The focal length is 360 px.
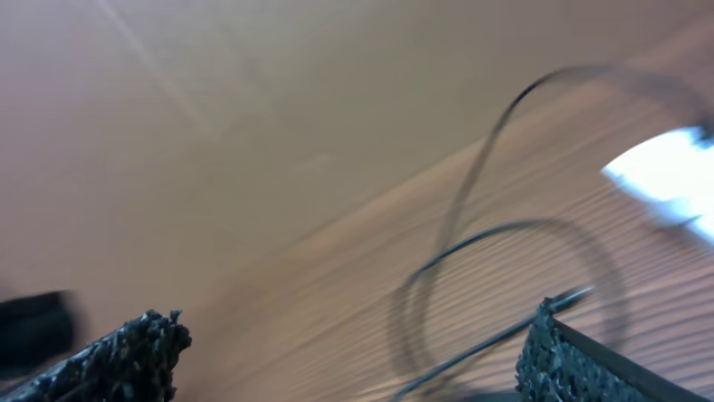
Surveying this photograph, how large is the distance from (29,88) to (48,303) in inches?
17.63

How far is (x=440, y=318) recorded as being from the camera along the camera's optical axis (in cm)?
33.8

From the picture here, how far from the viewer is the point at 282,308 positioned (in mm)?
525

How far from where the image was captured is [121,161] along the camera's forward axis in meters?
0.672

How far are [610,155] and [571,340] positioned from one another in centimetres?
38.5

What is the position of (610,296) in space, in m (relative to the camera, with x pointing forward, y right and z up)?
(0.261, 0.187, -0.071)

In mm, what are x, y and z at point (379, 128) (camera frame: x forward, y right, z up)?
(604, 43, 117)

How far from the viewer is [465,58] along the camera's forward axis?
0.545 metres

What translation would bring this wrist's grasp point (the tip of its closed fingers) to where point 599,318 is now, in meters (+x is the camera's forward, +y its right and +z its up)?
(0.158, 0.174, -0.049)

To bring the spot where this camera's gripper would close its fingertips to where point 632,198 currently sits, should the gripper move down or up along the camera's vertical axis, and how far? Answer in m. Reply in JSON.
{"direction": "up", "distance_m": 0.036}

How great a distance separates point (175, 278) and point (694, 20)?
100.0 centimetres

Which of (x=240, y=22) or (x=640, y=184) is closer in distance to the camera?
(x=640, y=184)

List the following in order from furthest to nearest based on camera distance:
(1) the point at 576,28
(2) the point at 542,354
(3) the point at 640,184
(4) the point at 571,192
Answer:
(1) the point at 576,28 → (4) the point at 571,192 → (3) the point at 640,184 → (2) the point at 542,354

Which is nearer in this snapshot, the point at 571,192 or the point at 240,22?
the point at 571,192

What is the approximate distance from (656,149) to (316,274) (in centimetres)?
42.7

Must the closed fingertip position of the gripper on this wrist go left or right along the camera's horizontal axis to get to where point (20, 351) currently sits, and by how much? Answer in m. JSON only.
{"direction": "left", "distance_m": 0.324}

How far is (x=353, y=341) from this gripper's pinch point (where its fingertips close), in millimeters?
311

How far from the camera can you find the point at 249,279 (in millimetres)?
686

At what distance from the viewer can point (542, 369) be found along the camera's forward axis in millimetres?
87

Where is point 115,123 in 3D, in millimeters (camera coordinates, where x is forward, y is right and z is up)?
(639, -425, 135)

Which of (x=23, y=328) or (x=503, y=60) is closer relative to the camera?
(x=23, y=328)

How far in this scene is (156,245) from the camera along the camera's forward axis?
751 mm

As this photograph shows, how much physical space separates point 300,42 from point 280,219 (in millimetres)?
319

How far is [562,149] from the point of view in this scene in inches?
17.36

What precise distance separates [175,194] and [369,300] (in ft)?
1.543

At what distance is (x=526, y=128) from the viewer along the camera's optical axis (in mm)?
533

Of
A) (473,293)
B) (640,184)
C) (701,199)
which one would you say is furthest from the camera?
(473,293)
